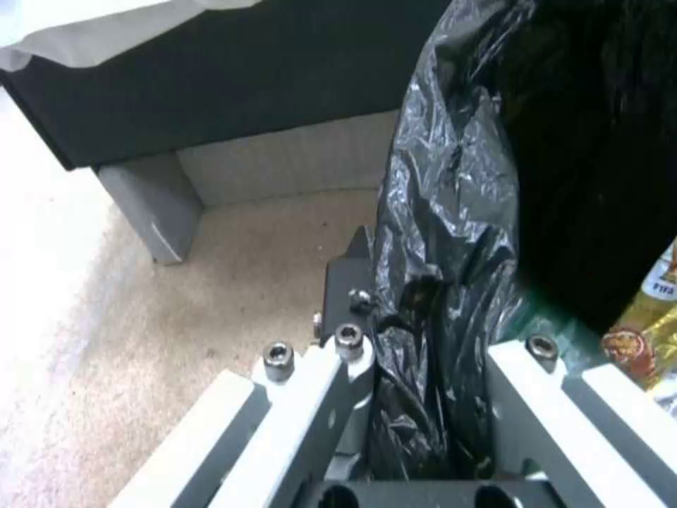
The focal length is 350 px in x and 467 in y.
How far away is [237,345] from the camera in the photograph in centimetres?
47.8

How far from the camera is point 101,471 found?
42.4cm

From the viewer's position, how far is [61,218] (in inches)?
29.50

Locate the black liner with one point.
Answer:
[452,212]

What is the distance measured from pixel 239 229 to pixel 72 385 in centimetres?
30.4

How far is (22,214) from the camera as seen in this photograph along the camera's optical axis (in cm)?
79.6

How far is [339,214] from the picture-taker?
0.577 metres

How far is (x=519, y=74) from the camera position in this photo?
0.142m

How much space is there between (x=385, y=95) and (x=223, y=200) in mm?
381

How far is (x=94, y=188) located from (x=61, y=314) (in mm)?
290

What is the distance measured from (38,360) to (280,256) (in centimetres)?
41.4

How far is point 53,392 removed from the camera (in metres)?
0.509

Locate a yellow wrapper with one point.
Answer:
(642,339)

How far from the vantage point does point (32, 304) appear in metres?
0.626

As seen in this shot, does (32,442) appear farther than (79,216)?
No

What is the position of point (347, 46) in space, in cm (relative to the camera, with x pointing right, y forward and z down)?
(1.0, 34.2, -15.7)

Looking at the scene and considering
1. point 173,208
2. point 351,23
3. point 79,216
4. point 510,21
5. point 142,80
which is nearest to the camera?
point 510,21

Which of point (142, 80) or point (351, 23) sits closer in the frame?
point (351, 23)

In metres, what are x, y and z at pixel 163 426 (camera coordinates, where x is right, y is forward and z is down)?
(-0.223, 0.437, 0.164)
